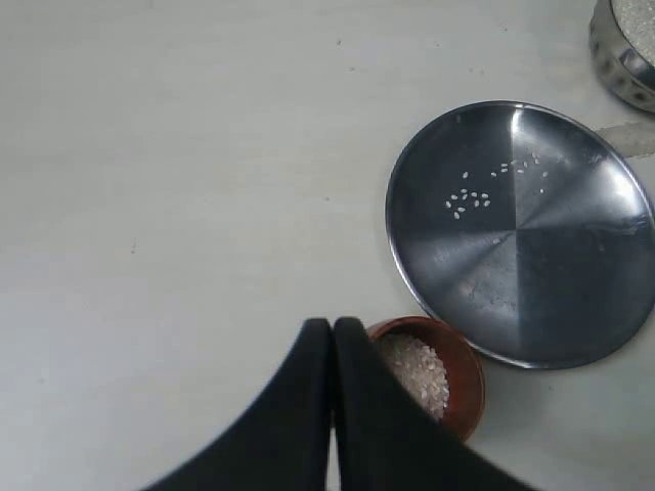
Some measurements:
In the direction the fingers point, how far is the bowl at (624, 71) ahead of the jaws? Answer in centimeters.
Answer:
30.0
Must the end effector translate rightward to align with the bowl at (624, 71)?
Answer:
Yep
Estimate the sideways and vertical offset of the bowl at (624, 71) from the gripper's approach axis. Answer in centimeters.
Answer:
22.4 to the right / 4.4 up
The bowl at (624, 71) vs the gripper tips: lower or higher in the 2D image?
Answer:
Higher
